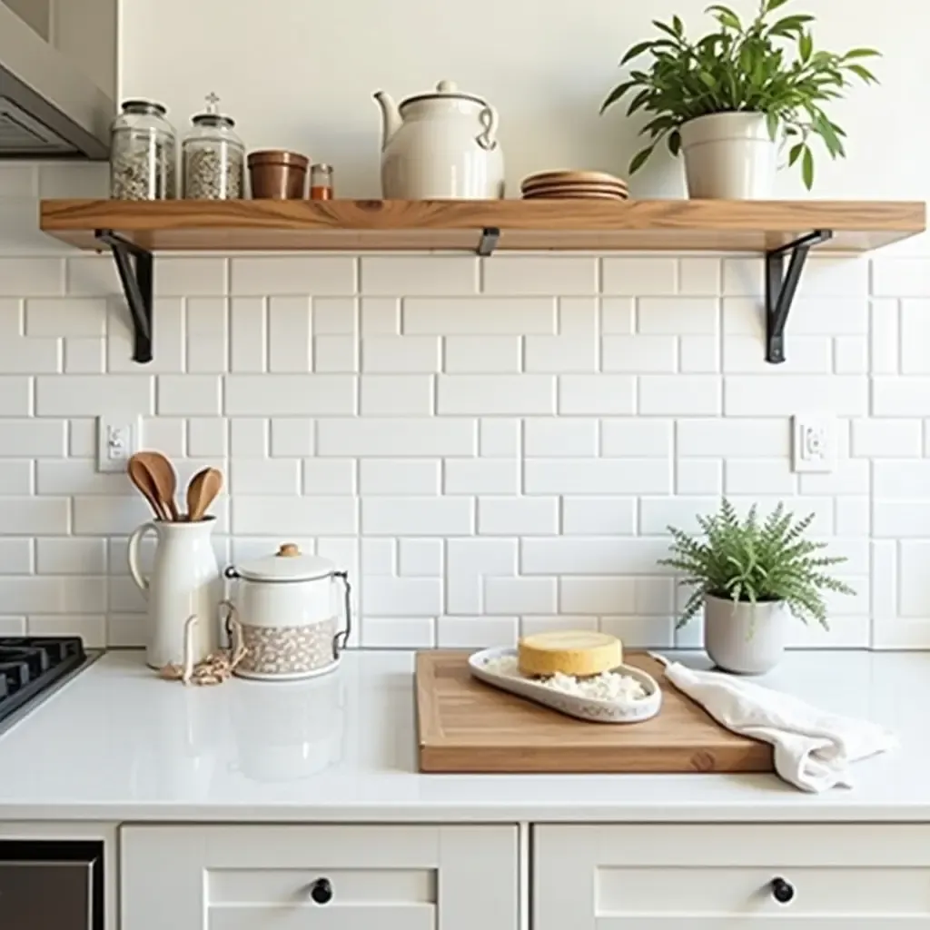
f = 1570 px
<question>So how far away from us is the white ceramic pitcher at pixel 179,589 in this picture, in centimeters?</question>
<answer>Its depth is about 251.8 centimeters.</answer>
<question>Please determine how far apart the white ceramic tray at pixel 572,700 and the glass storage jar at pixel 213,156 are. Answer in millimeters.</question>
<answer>It's about 1030 millimeters.</answer>
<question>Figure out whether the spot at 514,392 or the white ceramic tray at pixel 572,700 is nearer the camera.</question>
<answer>Going with the white ceramic tray at pixel 572,700.</answer>
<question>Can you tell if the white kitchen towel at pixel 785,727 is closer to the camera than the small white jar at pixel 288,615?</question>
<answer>Yes</answer>
